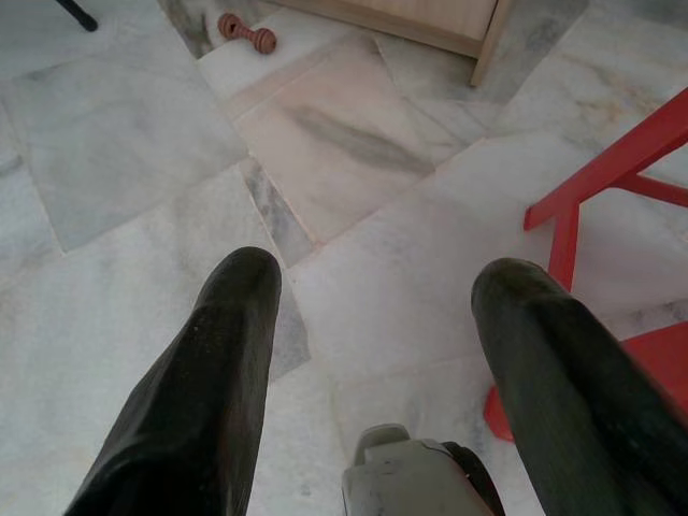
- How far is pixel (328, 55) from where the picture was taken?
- Somewhere near 736 millimeters.
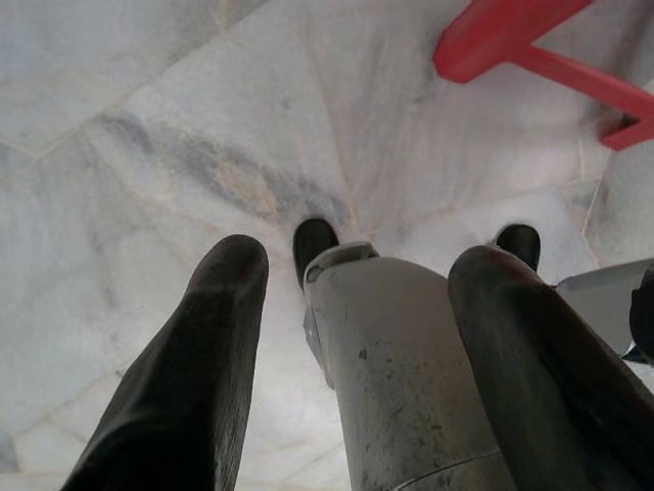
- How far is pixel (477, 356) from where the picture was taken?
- Somewhere near 86 millimeters.
